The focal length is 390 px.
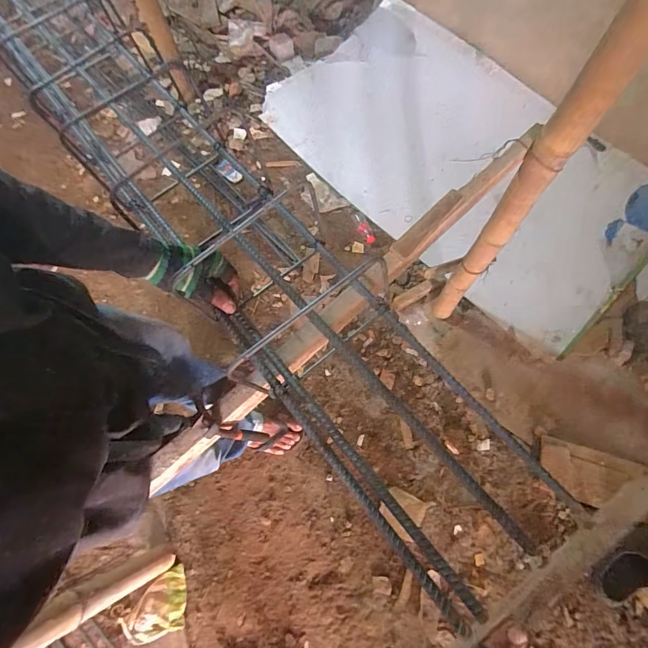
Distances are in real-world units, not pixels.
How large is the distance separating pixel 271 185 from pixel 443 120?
0.804 metres

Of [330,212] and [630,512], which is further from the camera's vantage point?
[330,212]

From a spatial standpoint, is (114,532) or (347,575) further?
(347,575)

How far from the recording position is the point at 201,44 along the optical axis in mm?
1994

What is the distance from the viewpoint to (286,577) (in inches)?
44.72

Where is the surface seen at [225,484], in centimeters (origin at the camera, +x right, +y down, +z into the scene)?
(-29.1, 47.6, 121.8)

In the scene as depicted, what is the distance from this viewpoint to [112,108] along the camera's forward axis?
1764 mm

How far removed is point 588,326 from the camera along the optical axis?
1307mm

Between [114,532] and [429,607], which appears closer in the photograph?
[114,532]

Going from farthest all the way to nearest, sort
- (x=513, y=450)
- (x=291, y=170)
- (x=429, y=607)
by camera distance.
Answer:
(x=291, y=170) → (x=513, y=450) → (x=429, y=607)

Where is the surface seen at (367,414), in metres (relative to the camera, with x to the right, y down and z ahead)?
(0.150, 0.293, 1.289)

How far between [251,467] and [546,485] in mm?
894

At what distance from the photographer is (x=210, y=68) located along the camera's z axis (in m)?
1.960

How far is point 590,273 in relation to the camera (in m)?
1.404

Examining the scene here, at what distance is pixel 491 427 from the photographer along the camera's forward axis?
1.250m

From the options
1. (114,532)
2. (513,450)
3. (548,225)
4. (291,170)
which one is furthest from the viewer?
(291,170)

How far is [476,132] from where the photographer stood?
1.536 meters

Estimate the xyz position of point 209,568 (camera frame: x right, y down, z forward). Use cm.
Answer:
(-31.7, 68.1, 115.2)

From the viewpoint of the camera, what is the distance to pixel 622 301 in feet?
4.469

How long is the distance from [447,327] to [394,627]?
892 mm

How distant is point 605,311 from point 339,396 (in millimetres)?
1002

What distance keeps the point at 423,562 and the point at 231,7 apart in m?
2.657

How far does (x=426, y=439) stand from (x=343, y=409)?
284 mm
